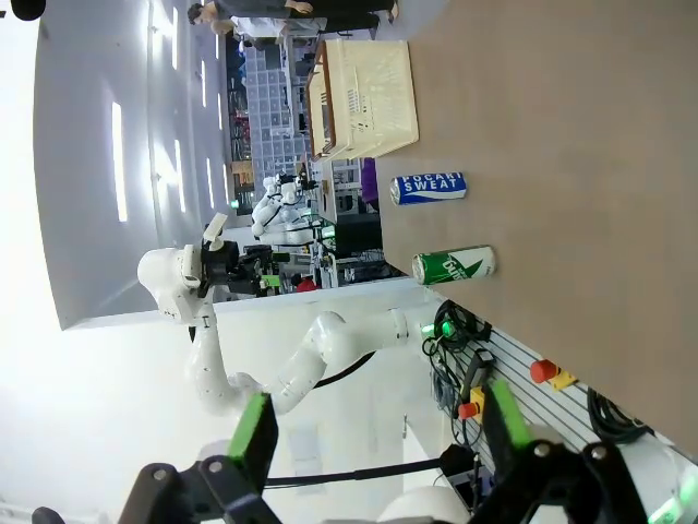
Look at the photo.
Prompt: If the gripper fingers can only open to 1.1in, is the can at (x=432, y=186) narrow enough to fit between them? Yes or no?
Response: No

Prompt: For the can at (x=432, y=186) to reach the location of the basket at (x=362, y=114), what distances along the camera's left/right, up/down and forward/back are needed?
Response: 4.7in to the left, 7.8in up and 6.0in forward

